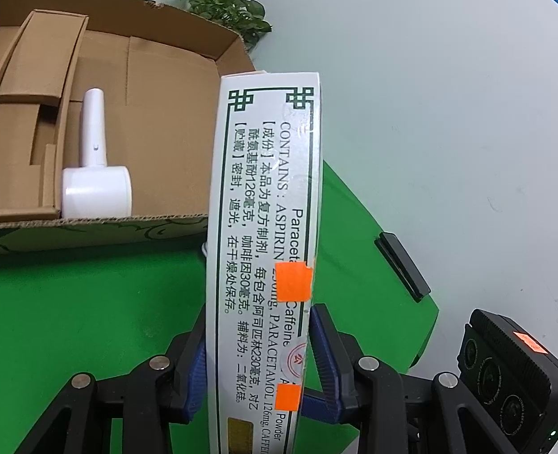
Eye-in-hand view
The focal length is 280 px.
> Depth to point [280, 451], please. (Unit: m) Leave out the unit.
0.087
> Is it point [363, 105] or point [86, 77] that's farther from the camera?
point [363, 105]
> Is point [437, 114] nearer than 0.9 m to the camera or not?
yes
